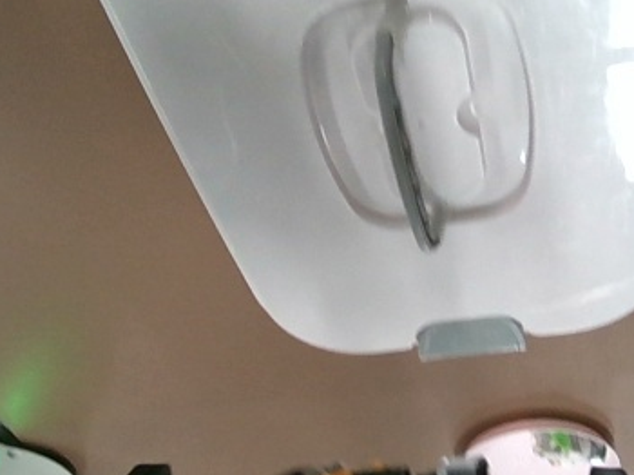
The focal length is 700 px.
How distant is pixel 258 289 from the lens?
40.1 cm

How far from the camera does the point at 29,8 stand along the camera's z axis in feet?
1.527

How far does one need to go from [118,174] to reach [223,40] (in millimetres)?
278

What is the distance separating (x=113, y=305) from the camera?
0.662m

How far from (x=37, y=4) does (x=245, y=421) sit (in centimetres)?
47.7

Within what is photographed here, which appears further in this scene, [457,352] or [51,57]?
[51,57]

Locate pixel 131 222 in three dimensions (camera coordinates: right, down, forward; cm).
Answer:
(-14.4, -1.2, 58.4)

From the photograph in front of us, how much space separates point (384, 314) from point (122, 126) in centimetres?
24.1

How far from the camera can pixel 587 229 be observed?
34.3cm

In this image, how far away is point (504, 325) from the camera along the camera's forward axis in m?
0.402

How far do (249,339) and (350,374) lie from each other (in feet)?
0.349

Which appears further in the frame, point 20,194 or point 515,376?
point 515,376

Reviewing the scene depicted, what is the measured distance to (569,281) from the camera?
1.218ft

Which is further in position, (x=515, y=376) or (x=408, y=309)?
(x=515, y=376)

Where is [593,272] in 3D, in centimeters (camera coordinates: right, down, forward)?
(15.0, 1.9, 36.4)

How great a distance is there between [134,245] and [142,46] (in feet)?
1.047

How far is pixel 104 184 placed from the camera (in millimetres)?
559

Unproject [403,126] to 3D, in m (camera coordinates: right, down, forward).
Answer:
(0.035, -0.045, 0.282)

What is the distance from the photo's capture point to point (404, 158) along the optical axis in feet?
0.942

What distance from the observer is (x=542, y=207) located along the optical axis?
1.111ft

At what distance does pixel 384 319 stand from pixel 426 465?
18.37 inches

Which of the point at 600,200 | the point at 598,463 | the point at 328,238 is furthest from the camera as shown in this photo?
the point at 598,463

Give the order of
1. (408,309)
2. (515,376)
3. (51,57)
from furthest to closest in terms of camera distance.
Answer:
(515,376) > (51,57) > (408,309)
